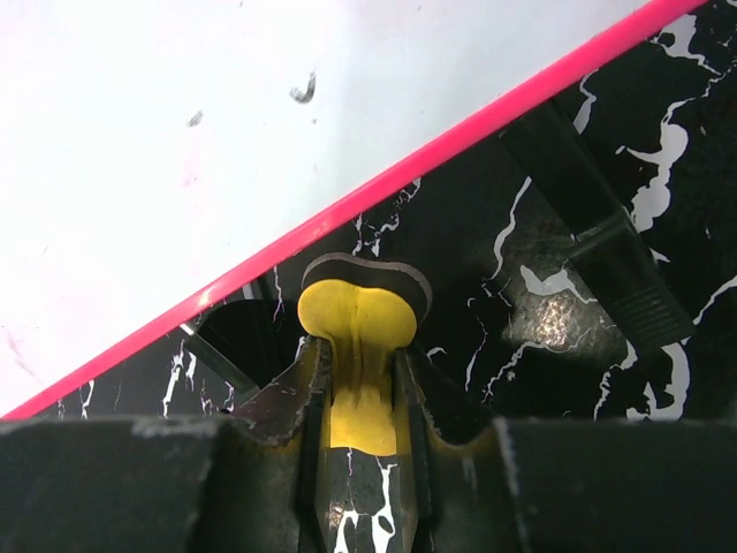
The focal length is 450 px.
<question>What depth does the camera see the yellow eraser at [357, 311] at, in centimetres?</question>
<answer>12.1</answer>
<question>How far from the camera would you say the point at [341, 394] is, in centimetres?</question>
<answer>13.0</answer>
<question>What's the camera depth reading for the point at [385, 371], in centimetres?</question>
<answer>12.6</answer>
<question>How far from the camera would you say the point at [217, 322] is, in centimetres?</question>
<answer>19.5</answer>
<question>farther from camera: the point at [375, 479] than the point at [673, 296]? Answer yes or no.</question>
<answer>Yes.</answer>
